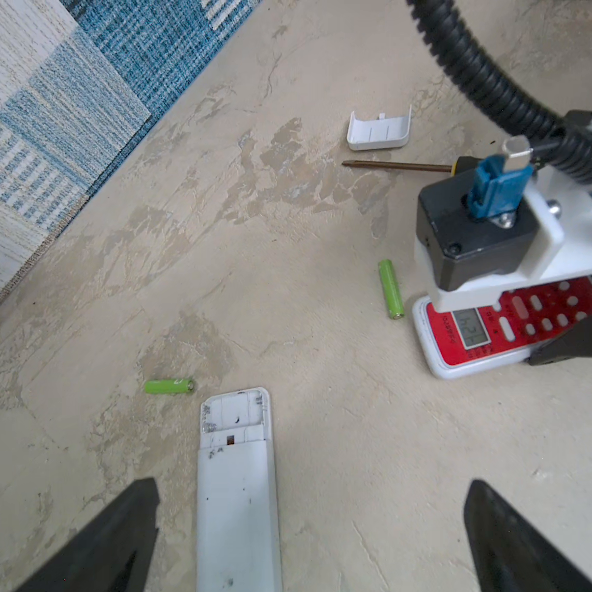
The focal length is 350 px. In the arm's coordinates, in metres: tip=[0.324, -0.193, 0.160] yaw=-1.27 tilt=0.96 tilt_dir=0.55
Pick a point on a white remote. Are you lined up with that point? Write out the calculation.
White remote: at (237, 501)
Where the gripper would land, going straight down: (383, 489)
Error right in the image ~ -0.091 m
Error up in the image ~ -0.005 m
Image right, in the arm's axes = (cos(yaw), sin(yaw)) = (cos(-1.27), sin(-1.27)) = (0.296, -0.955)
Image up, in the arm's axes = (-sin(yaw), cos(yaw)) = (0.955, 0.296)
Move = error right * image right + error up * image up = -0.091 * (0.296, -0.955) + (-0.005) * (0.955, 0.296) = (-0.032, 0.085) m
New position = tip + move = (0.324, -0.193) + (-0.032, 0.085) = (0.292, -0.108) m
Length of the move = sqrt((-0.032)**2 + 0.085**2) = 0.091 m
Lined up (within 0.02 m)? 0.091 >= 0.02, so no
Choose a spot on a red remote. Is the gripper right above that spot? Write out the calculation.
Red remote: at (492, 328)
Where the gripper would land, going straight down: (383, 489)
Error right in the image ~ 0.080 m
Error up in the image ~ 0.085 m
Image right, in the arm's axes = (cos(yaw), sin(yaw)) = (cos(-1.27), sin(-1.27)) = (0.296, -0.955)
Image up, in the arm's axes = (-sin(yaw), cos(yaw)) = (0.955, 0.296)
Move = error right * image right + error up * image up = 0.080 * (0.296, -0.955) + 0.085 * (0.955, 0.296) = (0.105, -0.051) m
New position = tip + move = (0.324, -0.193) + (0.105, -0.051) = (0.429, -0.244) m
Length of the move = sqrt(0.105**2 + (-0.051)**2) = 0.117 m
Lined up (within 0.02 m)? 0.117 >= 0.02, so no
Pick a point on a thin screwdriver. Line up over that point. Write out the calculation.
Thin screwdriver: at (400, 166)
Where the gripper would land, going straight down: (383, 489)
Error right in the image ~ 0.040 m
Error up in the image ~ 0.228 m
Image right, in the arm's axes = (cos(yaw), sin(yaw)) = (cos(-1.27), sin(-1.27)) = (0.296, -0.955)
Image up, in the arm's axes = (-sin(yaw), cos(yaw)) = (0.955, 0.296)
Move = error right * image right + error up * image up = 0.040 * (0.296, -0.955) + 0.228 * (0.955, 0.296) = (0.230, 0.029) m
New position = tip + move = (0.324, -0.193) + (0.230, 0.029) = (0.554, -0.164) m
Length of the move = sqrt(0.230**2 + 0.029**2) = 0.232 m
Already lined up (within 0.02 m)? 0.232 >= 0.02, so no
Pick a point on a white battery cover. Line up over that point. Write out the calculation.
White battery cover: at (379, 128)
Where the gripper would land, going straight down: (383, 489)
Error right in the image ~ 0.028 m
Error up in the image ~ 0.279 m
Image right, in the arm's axes = (cos(yaw), sin(yaw)) = (cos(-1.27), sin(-1.27)) = (0.296, -0.955)
Image up, in the arm's axes = (-sin(yaw), cos(yaw)) = (0.955, 0.296)
Move = error right * image right + error up * image up = 0.028 * (0.296, -0.955) + 0.279 * (0.955, 0.296) = (0.275, 0.056) m
New position = tip + move = (0.324, -0.193) + (0.275, 0.056) = (0.599, -0.137) m
Length of the move = sqrt(0.275**2 + 0.056**2) = 0.281 m
Already lined up (within 0.02 m)? 0.281 >= 0.02, so no
